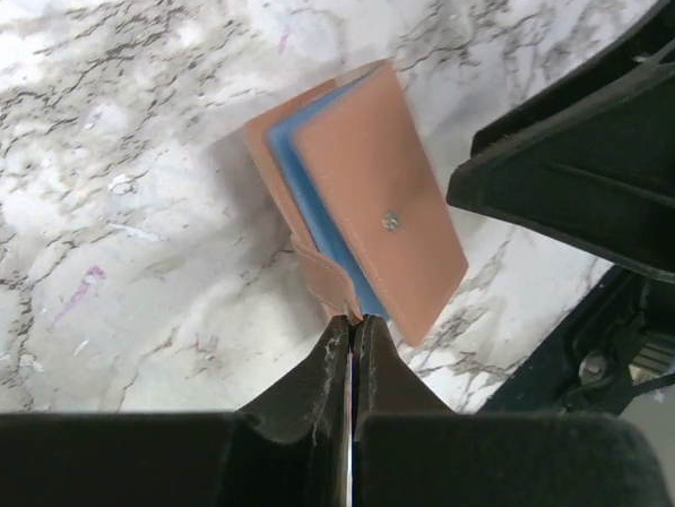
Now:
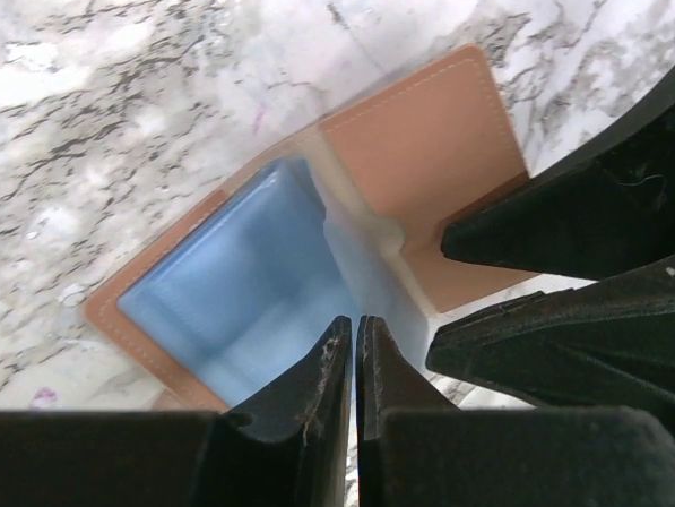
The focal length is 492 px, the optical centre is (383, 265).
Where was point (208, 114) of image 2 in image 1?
[239, 32]
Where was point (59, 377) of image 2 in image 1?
[107, 258]
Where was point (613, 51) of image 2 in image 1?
[612, 6]
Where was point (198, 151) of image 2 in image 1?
[230, 64]
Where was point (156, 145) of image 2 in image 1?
[194, 56]
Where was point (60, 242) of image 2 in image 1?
[111, 135]
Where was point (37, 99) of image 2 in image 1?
[96, 4]
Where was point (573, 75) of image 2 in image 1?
[574, 25]
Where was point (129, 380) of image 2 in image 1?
[167, 269]
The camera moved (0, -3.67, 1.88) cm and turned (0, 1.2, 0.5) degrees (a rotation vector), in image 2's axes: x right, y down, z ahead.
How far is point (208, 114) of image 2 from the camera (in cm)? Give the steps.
In image 1: (239, 32)
Lens distortion: small
With the camera's turn undone = (239, 32) rotated by (0, -1.2, -0.5) degrees = (226, 32)
Parallax in y = 32 − 114 = -82 px
Pixels from centre = 32 − 265 = -233 px
Depth = (focal length × move down − pixels from centre × move ahead) / parallax = (492 × (-3.67) − (-233) × 1.88) / (-82) = (-1805.64 − (-438.04)) / (-82) = -1367.6 / (-82) = 16.7 cm
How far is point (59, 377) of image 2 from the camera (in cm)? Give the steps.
In image 1: (107, 258)
Lens distortion: small
With the camera's turn undone = (107, 258) rotated by (0, -1.2, -0.5) degrees = (93, 260)
Parallax in y = 260 − 377 = -117 px
Pixels from centre = 260 − 265 = -5 px
Depth = (focal length × move down − pixels from centre × move ahead) / parallax = (492 × (-3.67) − (-5) × 1.88) / (-117) = (-1805.64 − (-9.4)) / (-117) = -1796.24 / (-117) = 15.4 cm
